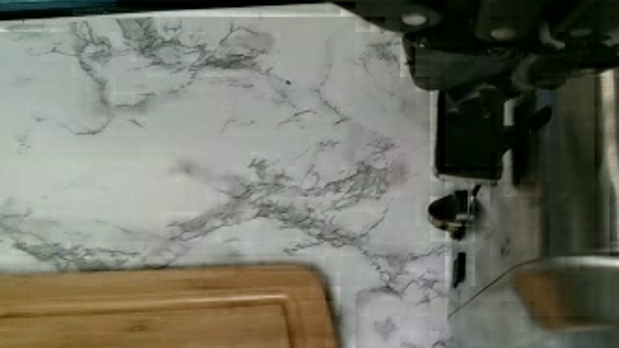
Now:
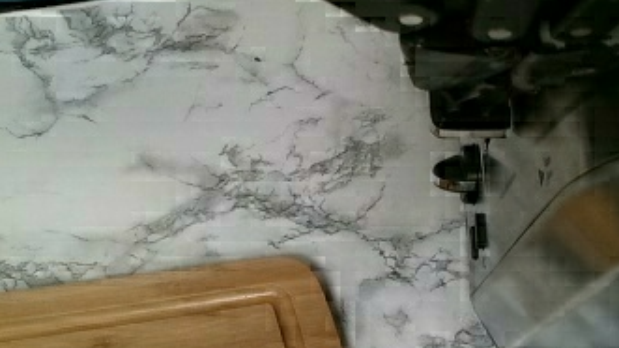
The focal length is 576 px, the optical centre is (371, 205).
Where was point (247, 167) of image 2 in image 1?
[271, 180]
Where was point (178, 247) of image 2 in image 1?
[207, 246]
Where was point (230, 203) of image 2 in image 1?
[254, 211]
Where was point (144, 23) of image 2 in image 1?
[191, 38]
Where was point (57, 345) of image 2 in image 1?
[102, 322]
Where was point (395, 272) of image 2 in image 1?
[388, 286]
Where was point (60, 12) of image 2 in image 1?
[116, 20]
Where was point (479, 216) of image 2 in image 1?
[461, 254]
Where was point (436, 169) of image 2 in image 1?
[430, 209]
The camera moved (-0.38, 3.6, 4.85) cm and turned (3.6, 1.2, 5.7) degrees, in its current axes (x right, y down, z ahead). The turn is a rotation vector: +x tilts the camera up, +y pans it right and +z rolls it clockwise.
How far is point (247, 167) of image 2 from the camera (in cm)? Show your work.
Same point in image 1: (271, 180)
Lens distortion: small
Corrected for the turn = (271, 180) rotated by (-3.6, -1.2, -5.7) degrees = (258, 227)
Shift in y = 227 - 167 = 60 px
Pixels from centre = 227 - 205 = 22 px
Depth = (focal length * move down - pixels from centre * move ahead) / shift = (576 * 3.6 - 22 * 4.85) / 60 = (2073.6 - 106.7) / 60 = 1966.9 / 60 = 32.8 cm
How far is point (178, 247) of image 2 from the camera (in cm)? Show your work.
Same point in image 1: (207, 246)
Lens distortion: small
Corrected for the turn = (207, 246) rotated by (-3.6, -1.2, -5.7) degrees = (199, 300)
Shift in y = 300 - 247 = 53 px
Pixels from centre = 300 - 205 = 95 px
Depth = (focal length * move down - pixels from centre * move ahead) / shift = (576 * 3.6 - 95 * 4.85) / 53 = (2073.6 - 460.75) / 53 = 1612.85 / 53 = 30.4 cm
